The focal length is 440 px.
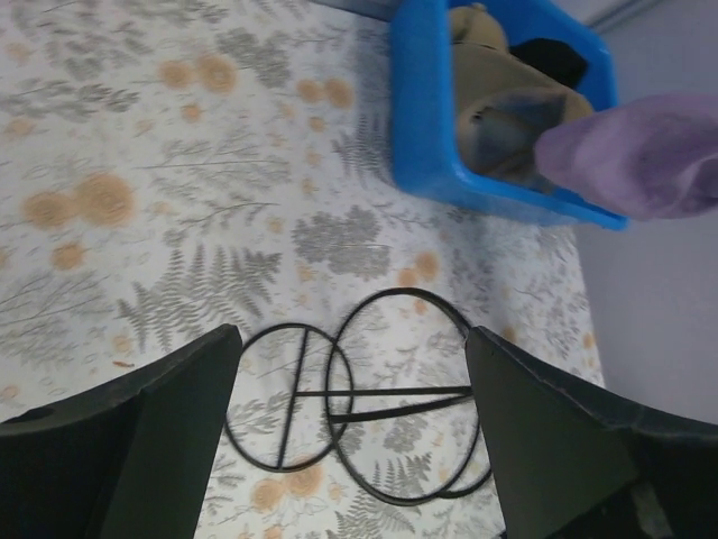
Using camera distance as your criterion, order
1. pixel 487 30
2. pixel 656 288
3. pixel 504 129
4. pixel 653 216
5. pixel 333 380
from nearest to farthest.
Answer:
pixel 653 216 < pixel 333 380 < pixel 487 30 < pixel 504 129 < pixel 656 288

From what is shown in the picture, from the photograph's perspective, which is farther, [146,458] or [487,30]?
[487,30]

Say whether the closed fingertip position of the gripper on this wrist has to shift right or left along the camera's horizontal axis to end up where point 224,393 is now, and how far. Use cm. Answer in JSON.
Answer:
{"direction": "left", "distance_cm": 3.9}

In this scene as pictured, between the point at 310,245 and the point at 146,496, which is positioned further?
the point at 310,245

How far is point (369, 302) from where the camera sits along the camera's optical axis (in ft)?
1.666

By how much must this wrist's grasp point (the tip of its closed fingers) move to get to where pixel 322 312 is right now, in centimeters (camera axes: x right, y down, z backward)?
(-3.9, 2.1, -32.2)

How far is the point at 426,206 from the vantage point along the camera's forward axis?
58.5 cm

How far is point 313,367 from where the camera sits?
0.456 m

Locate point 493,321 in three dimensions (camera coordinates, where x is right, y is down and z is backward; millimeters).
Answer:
(189, 66, -629)

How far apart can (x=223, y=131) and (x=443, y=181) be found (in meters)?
0.234

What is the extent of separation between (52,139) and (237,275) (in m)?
0.186

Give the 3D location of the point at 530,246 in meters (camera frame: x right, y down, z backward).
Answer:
(0.274, -0.048, -0.709)

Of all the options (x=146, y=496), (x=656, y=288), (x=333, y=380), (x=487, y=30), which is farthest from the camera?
(x=656, y=288)

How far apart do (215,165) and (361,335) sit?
0.236 meters

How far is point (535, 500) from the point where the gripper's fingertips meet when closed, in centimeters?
7.6

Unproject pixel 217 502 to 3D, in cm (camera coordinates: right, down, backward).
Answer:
(-12.8, 20.0, -38.2)

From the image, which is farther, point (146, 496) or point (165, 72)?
point (165, 72)

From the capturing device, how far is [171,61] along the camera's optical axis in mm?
414

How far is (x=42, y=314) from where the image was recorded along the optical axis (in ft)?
1.081

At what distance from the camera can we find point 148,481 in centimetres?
8.6

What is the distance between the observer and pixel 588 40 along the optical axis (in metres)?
0.658

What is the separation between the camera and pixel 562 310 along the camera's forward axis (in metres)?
0.738

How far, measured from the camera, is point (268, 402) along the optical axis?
0.422 meters

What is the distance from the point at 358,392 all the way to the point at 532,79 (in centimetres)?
39.4

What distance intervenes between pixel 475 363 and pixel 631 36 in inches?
33.73

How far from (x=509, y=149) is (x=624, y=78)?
33.1 centimetres

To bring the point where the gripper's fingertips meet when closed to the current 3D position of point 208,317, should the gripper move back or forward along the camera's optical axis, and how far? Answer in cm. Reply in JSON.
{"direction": "forward", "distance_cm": 25.2}
